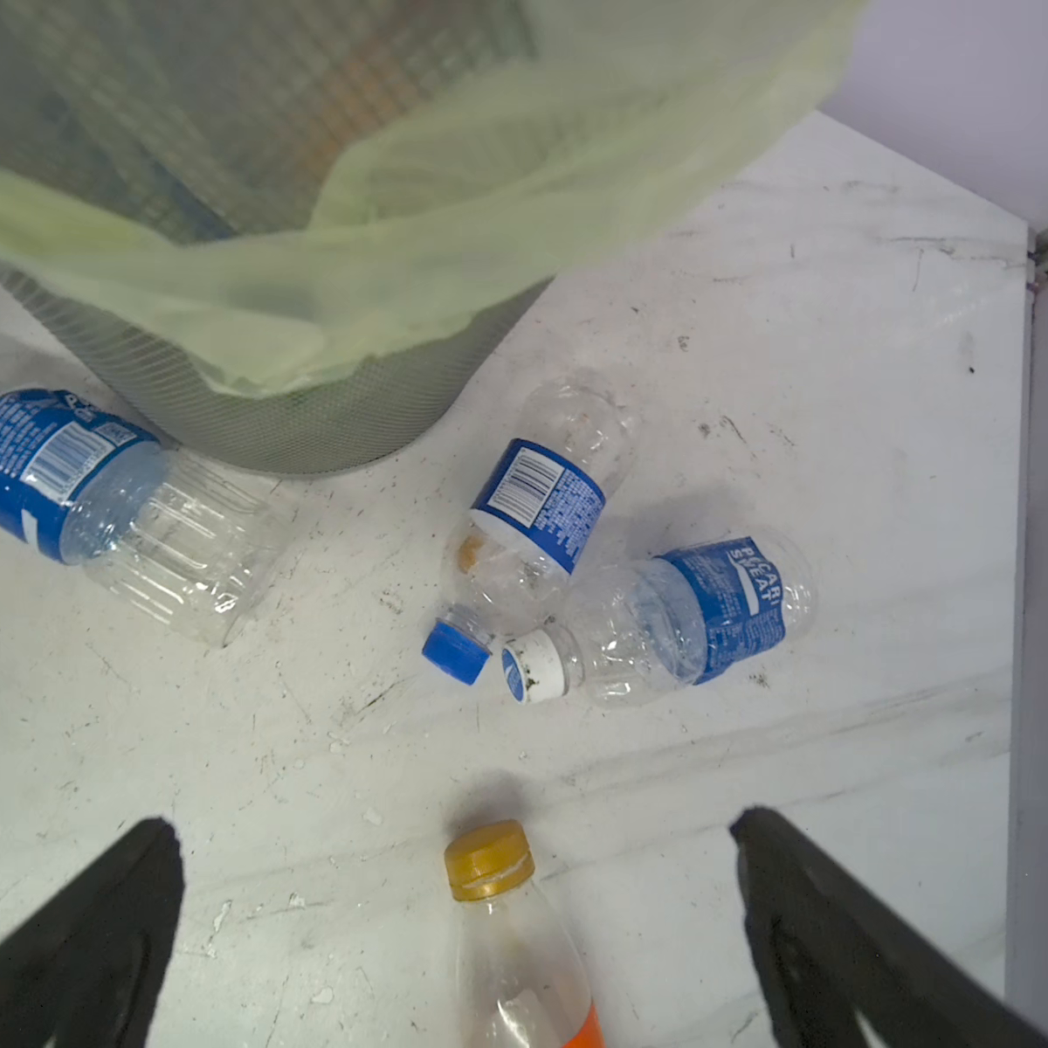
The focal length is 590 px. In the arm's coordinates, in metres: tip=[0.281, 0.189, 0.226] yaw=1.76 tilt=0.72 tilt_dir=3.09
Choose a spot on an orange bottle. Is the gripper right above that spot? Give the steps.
Orange bottle: pixel (508, 953)
Where the gripper would land: (362, 715)
Gap right in the image ≈ 0.073 m
Gap up in the image ≈ -0.106 m
Image right, in the arm's axes = (cos(yaw), sin(yaw)) = (cos(1.76), sin(1.76)) = (-0.188, 0.982)
Image up, in the arm's axes = (-sin(yaw), cos(yaw)) = (-0.982, -0.188)
Move = gap right × image right + gap up × image up = 0.073 × (-0.188, 0.982) + (-0.106) × (-0.982, -0.188) = (0.090, 0.092) m
Goal = tip + move = (0.281, 0.189) + (0.090, 0.092) = (0.371, 0.281) m
Length of the move = √(0.090² + 0.092²) = 0.129 m
Lined up (within 0.02 m)? 0.129 ≥ 0.02, so no
